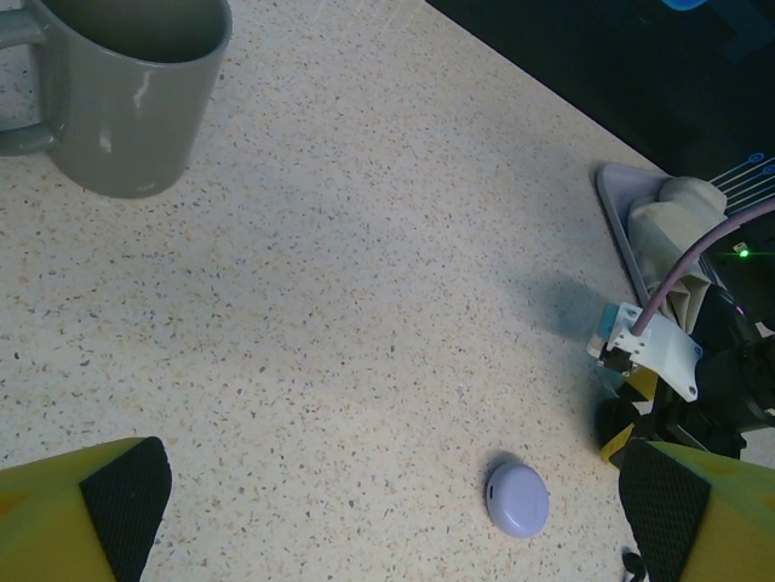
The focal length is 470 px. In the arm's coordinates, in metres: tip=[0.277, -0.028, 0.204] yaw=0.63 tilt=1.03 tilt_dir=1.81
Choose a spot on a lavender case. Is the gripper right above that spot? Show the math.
Lavender case: at (517, 497)
Going straight down, the gripper lands at: (198, 490)
Gap right in the picture ≈ 0.208 m
Gap up in the picture ≈ 0.000 m
Picture right, in the arm's axes = (cos(yaw), sin(yaw)) = (cos(0.63), sin(0.63)) = (0.808, 0.589)
Picture up, in the arm's axes = (-sin(yaw), cos(yaw)) = (-0.589, 0.808)
Move = gap right · picture right + gap up · picture up = 0.208 · (0.808, 0.589) + 0.000 · (-0.589, 0.808) = (0.168, 0.123) m
New position = tip + move = (0.277, -0.028) + (0.168, 0.123) = (0.445, 0.095) m
Length of the move = √(0.168² + 0.123²) = 0.208 m
Lined up (within 0.02 m)? 0.208 ≥ 0.02, so no
